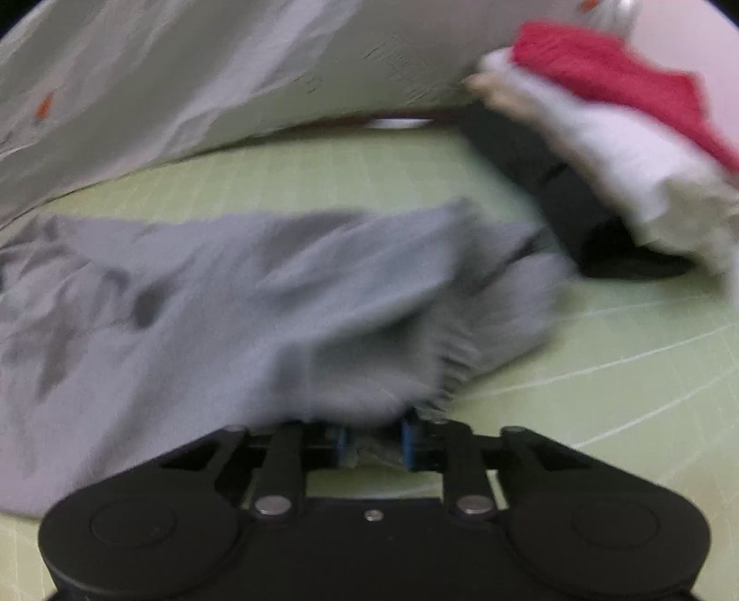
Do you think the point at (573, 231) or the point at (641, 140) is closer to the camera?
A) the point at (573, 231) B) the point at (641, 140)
B

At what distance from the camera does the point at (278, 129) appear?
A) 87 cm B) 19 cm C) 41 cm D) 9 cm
C

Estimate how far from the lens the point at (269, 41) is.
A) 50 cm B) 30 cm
B

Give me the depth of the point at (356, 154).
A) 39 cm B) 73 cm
A

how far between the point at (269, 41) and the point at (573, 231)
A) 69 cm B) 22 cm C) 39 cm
C

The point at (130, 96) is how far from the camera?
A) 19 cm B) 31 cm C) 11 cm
B

